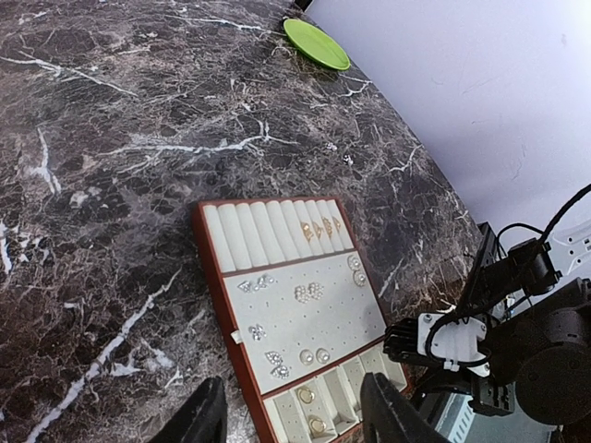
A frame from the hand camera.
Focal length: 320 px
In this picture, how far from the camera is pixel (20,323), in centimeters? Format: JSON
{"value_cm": 14.7}
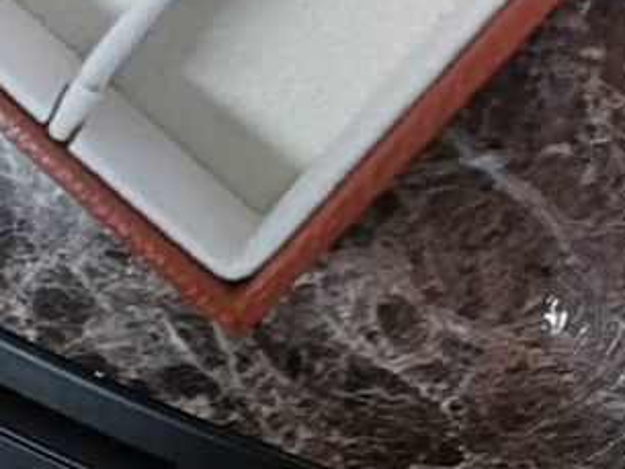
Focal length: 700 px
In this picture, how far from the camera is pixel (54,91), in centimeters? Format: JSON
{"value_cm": 7.1}
